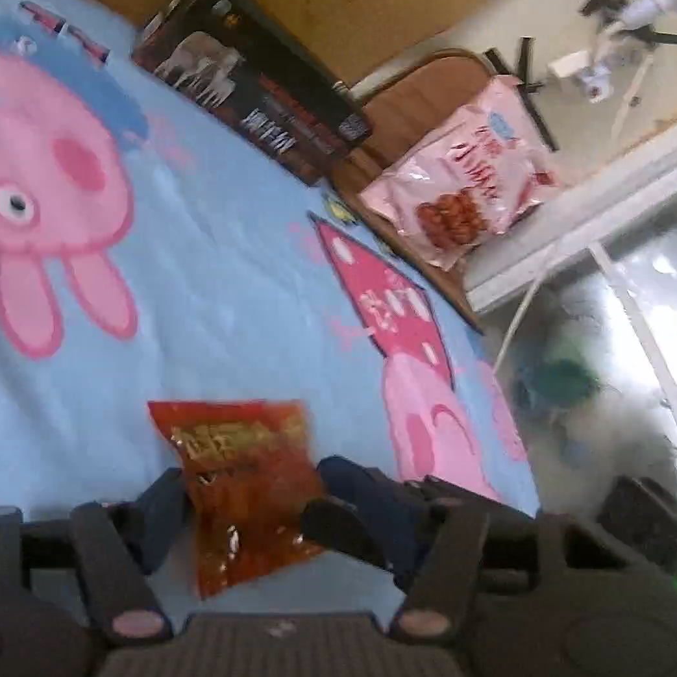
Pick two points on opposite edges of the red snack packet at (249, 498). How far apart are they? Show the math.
Real size ≈ 6.5 cm
Edges: (224, 403), (270, 572)
Apparent size = √((270 − 224)² + (572 − 403)²) = 175 px
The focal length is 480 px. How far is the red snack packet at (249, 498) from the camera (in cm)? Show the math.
Distance from the camera = focal length × real size / apparent size = 480 × 6.5 / 175 = 17.8 cm
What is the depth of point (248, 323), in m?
0.228
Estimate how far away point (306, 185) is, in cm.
40.1
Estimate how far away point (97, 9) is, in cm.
28.4
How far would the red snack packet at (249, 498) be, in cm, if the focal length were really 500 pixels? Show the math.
Distance from the camera = focal length × real size / apparent size = 500 × 6.5 / 175 = 18.6 cm
